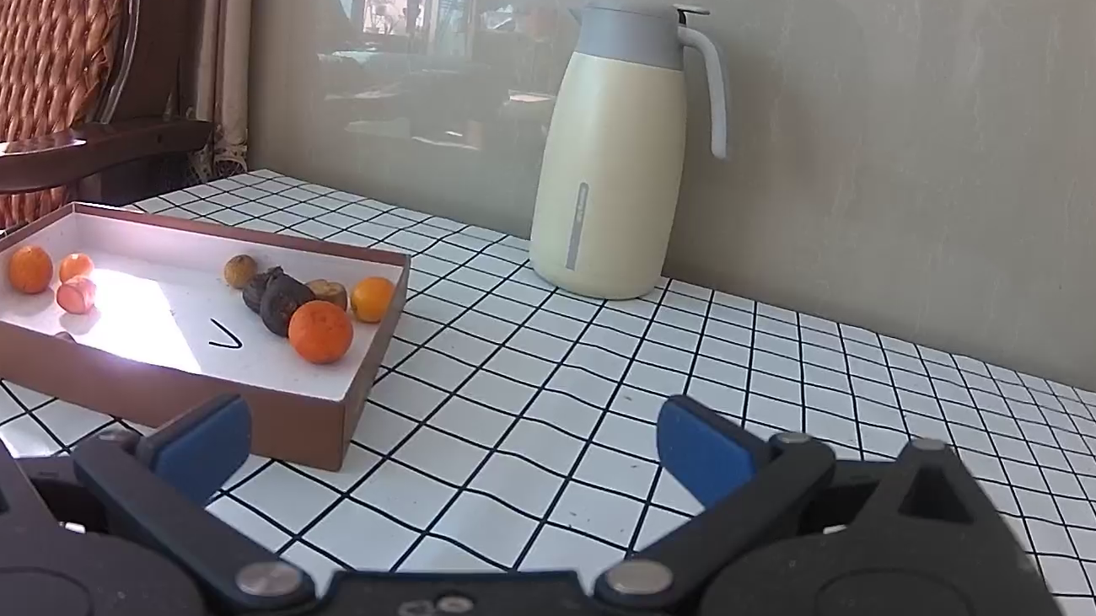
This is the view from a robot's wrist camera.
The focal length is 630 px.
<question>If the small orange at (319, 326) were in the middle of the frame, which direction, left or right, would the camera turn to put the cream thermos jug there instead?</question>
<answer>Right</answer>
<question>Reading the picture like a line of English text, which of the cream thermos jug or the small orange at (319, 326) would you reach first?</question>
<answer>The small orange</answer>
